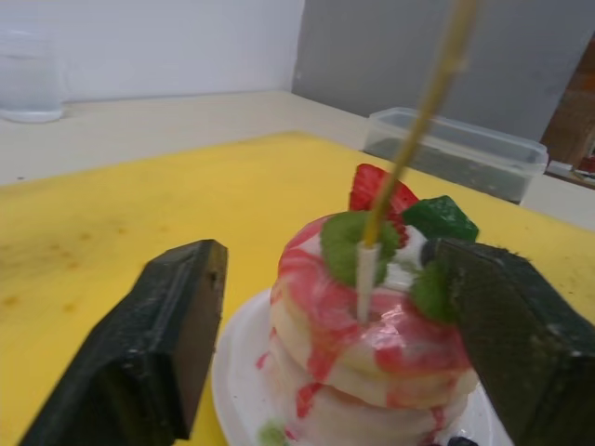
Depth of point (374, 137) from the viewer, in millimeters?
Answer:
464 mm
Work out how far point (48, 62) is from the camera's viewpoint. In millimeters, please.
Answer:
434 mm
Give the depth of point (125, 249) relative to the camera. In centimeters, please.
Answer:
21.8 cm
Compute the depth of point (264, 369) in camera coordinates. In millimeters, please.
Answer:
140 mm
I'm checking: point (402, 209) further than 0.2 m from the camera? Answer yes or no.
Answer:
no
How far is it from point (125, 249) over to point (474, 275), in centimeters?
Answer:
19.8 cm
